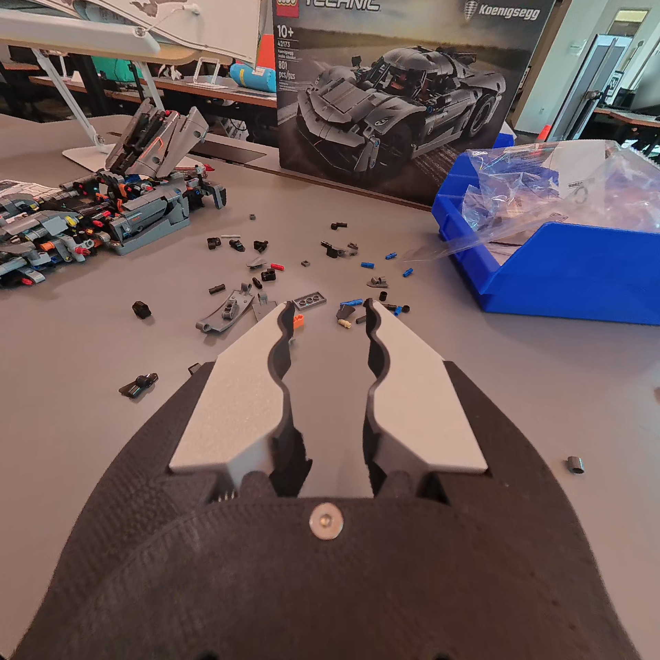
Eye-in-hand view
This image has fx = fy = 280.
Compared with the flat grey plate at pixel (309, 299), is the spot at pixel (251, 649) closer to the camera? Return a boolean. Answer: true
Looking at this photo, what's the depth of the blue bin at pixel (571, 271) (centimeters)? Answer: 24.6 centimeters
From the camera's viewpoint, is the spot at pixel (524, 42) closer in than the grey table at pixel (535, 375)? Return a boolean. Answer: false
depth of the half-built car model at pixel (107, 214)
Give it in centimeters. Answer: 30.6 centimeters
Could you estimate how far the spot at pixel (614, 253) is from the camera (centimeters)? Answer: 23.0 centimeters
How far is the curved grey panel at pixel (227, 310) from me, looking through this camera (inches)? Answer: 10.0 inches
